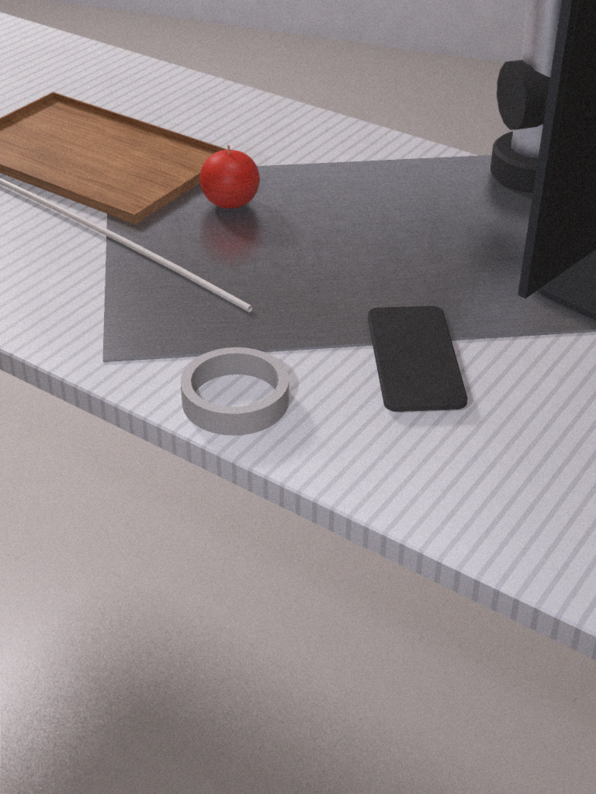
1. So how far away from us is the phone at x=416, y=359 in this picture?
Looks like 1.06 m.
2. The spot at x=204, y=353 or the spot at x=105, y=197: which one is nearer the camera?
the spot at x=204, y=353
3. Which one's further back, the spot at x=228, y=415 or the tray at x=99, y=157?
Probably the tray at x=99, y=157.
4. How far away from the viewer does the spot at x=30, y=173 sit?
It's 1.34 m away.
5. Estimate the camera's range to the spot at x=286, y=80.
3.82 m.
6. The spot at x=50, y=664 — depth?
That's 1.96 m.
7. Please tell me the depth of the spot at x=506, y=81 as seen from the camera.
Depth: 1.28 m.
8. How far from the spot at x=105, y=197 is the phone at x=416, y=359?
Best guess: 0.44 m.
